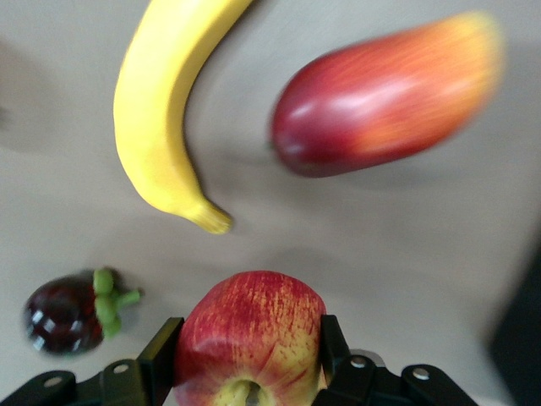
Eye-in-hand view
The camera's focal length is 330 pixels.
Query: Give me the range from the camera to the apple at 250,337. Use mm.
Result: The distance from the camera to the apple at 250,337 is 125mm.
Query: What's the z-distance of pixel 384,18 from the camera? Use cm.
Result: Pixel 384,18 appears at a camera distance of 18.5cm.
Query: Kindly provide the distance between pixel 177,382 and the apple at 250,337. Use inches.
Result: The direct distance between pixel 177,382 and the apple at 250,337 works out to 1.5in.
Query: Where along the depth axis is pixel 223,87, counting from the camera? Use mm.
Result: Pixel 223,87 is at a depth of 208mm.
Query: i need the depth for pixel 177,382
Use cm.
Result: Pixel 177,382 lies at roughly 13.2cm from the camera.
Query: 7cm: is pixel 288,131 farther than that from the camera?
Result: yes
